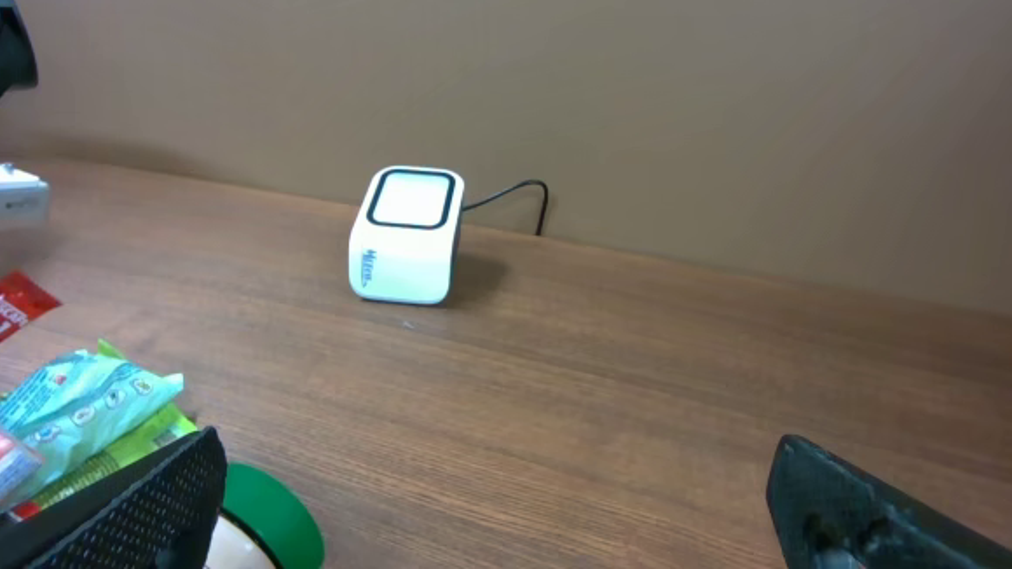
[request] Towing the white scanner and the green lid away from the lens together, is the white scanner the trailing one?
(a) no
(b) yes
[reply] a
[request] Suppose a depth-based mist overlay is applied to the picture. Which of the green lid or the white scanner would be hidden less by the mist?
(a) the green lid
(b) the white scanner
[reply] a
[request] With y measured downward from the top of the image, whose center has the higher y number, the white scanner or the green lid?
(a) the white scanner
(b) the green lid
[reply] b
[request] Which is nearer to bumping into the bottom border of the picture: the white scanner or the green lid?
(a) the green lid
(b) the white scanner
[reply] a
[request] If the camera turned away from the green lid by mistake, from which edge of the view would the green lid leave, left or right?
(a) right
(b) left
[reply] b
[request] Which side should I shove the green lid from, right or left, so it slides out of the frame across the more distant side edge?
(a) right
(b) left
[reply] b
